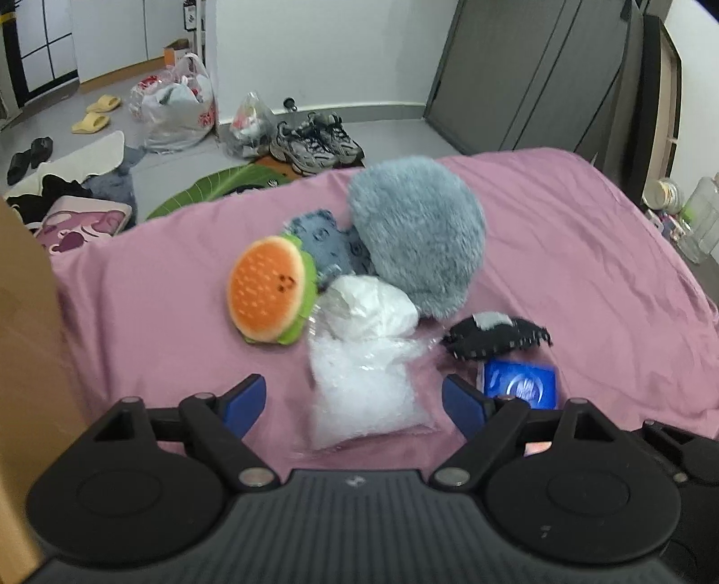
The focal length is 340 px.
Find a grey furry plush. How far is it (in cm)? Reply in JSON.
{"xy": [418, 234], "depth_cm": 16.7}
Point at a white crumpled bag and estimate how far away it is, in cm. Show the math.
Position in the image: (373, 306)
Edge pixels: (317, 309), (416, 309)
Size in the image = 416 - 317 = 99 px
Actual size ~ 5.5 cm
Distance = focal length * actual size / size in the image = 340 * 5.5 / 99 = 18.9 cm
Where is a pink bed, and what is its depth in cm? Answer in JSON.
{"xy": [584, 252], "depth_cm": 27.4}
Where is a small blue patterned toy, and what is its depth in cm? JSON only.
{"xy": [328, 243], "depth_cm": 20.9}
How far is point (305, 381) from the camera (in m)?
0.18
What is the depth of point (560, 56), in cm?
68.4
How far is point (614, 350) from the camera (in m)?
0.22
